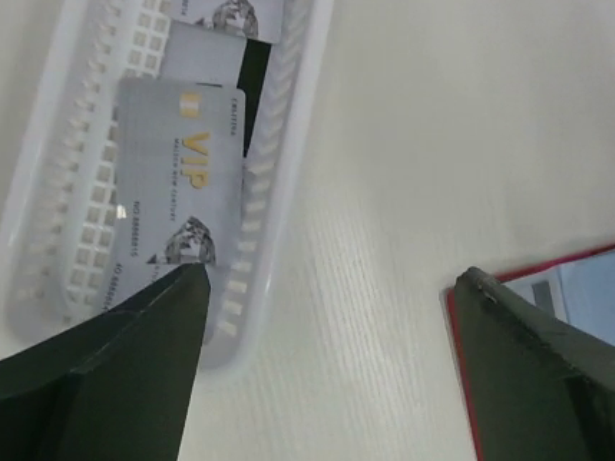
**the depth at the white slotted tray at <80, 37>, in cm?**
22.6 centimetres.

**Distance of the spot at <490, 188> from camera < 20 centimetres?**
No.

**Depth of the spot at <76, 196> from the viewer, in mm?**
254 millimetres.

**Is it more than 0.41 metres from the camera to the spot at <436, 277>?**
No.

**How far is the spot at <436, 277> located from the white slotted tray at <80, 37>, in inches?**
8.2 inches.

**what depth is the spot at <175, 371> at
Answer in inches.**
4.9 inches.

